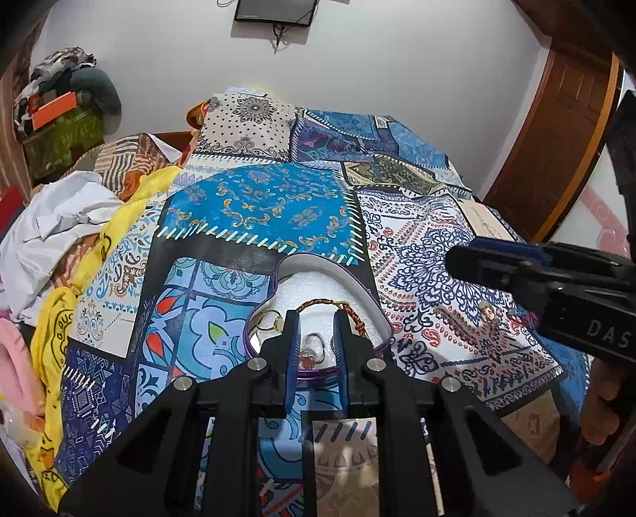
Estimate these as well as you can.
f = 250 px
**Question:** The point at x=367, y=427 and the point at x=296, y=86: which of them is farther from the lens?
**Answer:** the point at x=296, y=86

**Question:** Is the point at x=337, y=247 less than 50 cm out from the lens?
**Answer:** yep

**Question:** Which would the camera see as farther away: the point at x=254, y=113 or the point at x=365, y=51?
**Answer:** the point at x=365, y=51

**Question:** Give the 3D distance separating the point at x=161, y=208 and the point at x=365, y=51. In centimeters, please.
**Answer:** 145.2 cm

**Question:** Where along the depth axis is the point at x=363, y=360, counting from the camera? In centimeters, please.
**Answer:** 8.2 cm

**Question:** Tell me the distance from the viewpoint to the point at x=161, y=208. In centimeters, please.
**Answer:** 22.1 cm

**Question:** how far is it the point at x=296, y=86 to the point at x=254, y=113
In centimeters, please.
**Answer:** 92.0 cm

